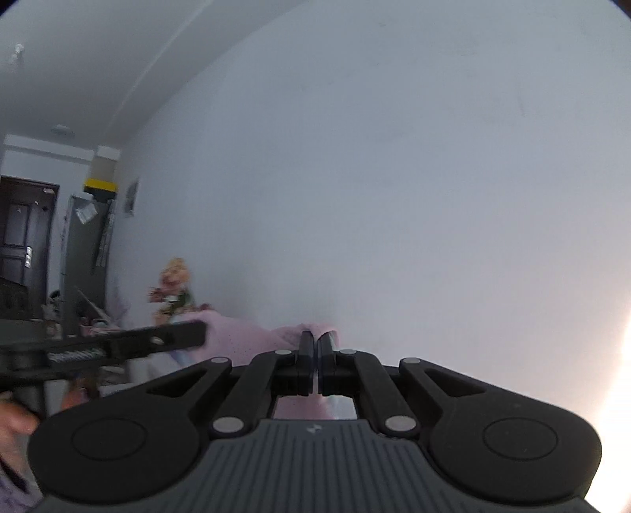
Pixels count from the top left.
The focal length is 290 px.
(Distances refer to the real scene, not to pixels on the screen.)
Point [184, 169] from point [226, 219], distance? about 593mm
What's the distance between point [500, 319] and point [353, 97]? about 699mm
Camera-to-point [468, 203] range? about 553mm
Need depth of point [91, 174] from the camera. about 2643mm
